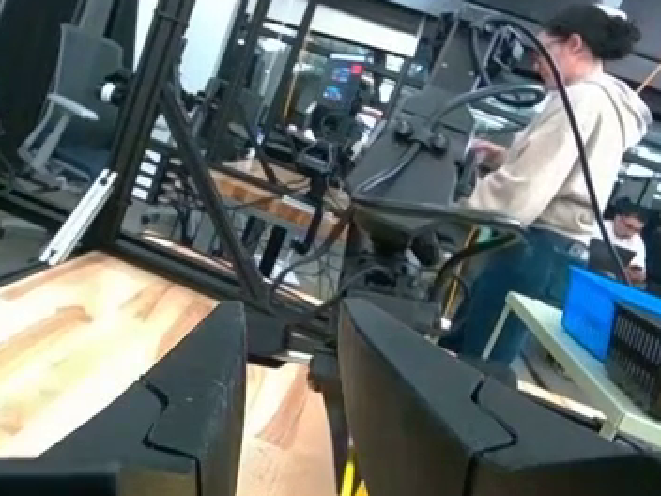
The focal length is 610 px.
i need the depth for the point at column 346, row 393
It's 10.8 centimetres away.

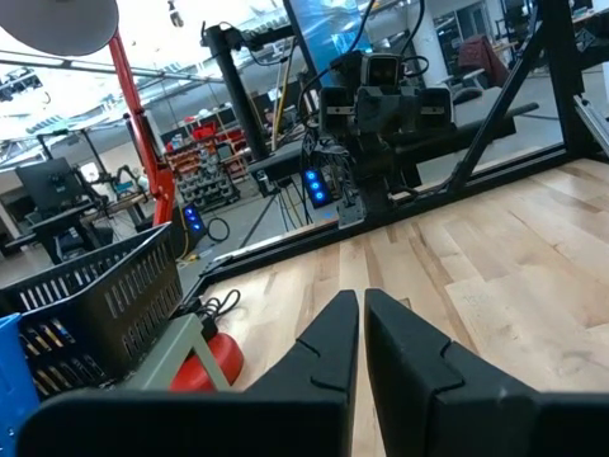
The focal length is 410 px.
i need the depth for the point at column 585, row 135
It's 66.8 centimetres away.

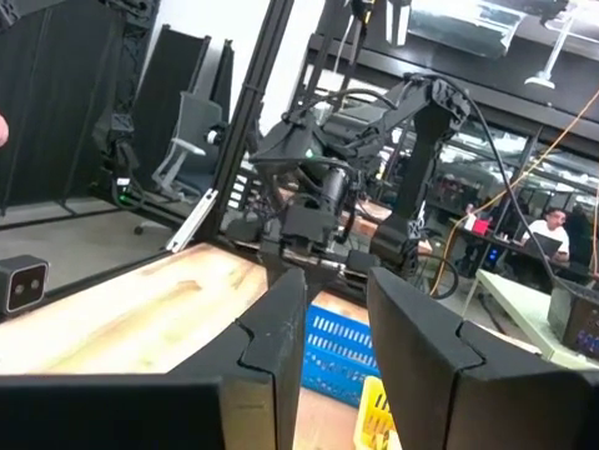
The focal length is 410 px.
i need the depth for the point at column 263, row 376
It's 5.8 centimetres away.

